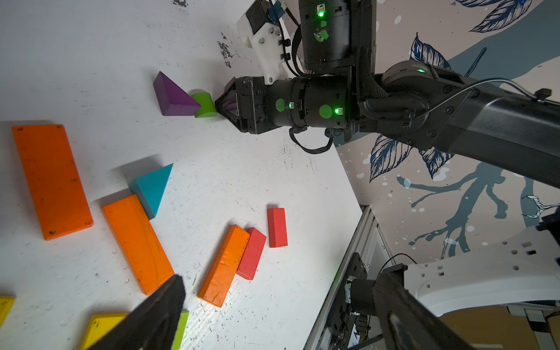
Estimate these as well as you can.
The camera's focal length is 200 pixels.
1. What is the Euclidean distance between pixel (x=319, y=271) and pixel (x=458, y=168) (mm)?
427 millimetres
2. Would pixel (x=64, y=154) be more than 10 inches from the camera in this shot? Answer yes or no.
no
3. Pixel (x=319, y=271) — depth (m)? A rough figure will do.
0.40 metres
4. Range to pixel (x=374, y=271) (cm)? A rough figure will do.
57 centimetres
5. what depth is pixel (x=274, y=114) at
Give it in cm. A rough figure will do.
26 centimetres
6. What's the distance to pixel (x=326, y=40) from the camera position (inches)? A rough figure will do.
7 inches
